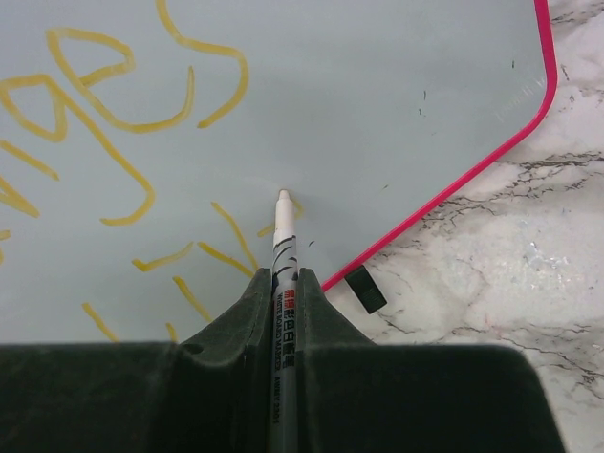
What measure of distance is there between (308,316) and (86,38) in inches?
5.04

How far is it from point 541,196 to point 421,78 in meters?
0.111

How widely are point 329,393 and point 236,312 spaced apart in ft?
0.228

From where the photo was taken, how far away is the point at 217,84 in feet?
0.514

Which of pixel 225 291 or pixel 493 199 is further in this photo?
pixel 493 199

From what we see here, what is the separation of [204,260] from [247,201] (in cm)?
3.8

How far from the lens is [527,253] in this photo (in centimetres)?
21.9

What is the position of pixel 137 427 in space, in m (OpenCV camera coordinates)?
(-0.015, 0.019, 0.034)

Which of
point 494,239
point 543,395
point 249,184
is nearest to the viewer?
point 543,395

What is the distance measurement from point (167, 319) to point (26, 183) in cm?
9.2

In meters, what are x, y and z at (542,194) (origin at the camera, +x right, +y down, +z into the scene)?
(0.144, -0.019, 0.222)

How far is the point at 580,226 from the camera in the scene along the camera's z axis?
0.702 ft

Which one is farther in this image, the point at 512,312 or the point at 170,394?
the point at 512,312

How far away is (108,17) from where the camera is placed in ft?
0.446

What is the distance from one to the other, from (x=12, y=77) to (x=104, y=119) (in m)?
0.031

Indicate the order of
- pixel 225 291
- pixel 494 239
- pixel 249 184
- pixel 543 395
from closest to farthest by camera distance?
pixel 543 395 → pixel 249 184 → pixel 225 291 → pixel 494 239

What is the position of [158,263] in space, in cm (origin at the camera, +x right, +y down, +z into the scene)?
(-7.1, 1.8, 18.4)

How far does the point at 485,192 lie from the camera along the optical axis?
23.1cm

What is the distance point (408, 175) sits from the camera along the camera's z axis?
0.202 m

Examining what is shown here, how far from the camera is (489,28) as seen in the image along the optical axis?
0.173m

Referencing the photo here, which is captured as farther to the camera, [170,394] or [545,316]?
[545,316]

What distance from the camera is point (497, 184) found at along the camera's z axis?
0.753ft

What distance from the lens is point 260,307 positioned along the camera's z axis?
10.7cm
